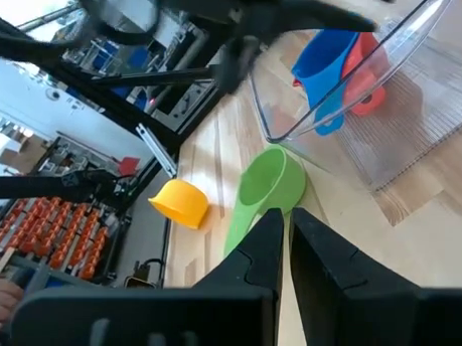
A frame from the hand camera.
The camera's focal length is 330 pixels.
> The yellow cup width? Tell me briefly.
It's about 7.1 cm across.
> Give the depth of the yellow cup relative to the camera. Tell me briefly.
About 44.9 cm from the camera.
